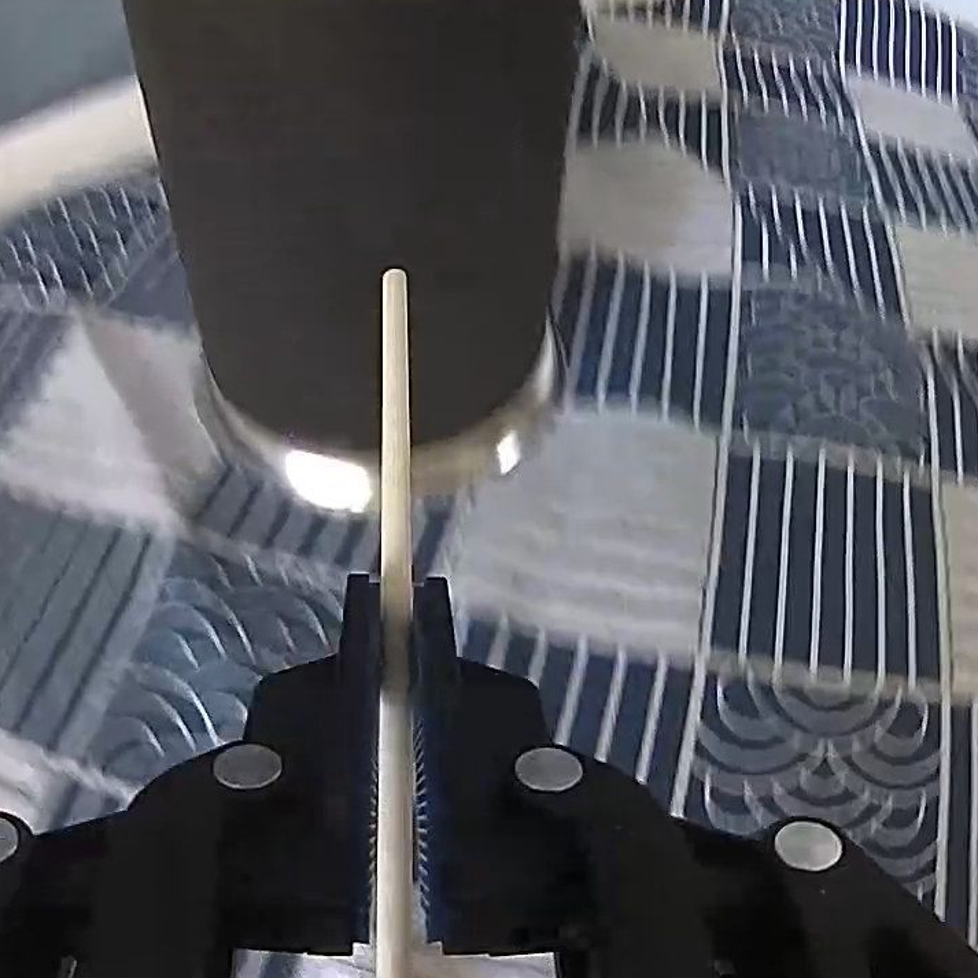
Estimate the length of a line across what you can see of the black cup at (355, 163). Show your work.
True span ≈ 9.6 cm
Edges: (164, 186), (567, 138)
Span in the image = √((567 - 164)² + (186 - 138)²) = 406 px
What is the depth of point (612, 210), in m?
0.319
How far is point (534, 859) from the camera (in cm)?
7.0
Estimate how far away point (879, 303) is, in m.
0.283
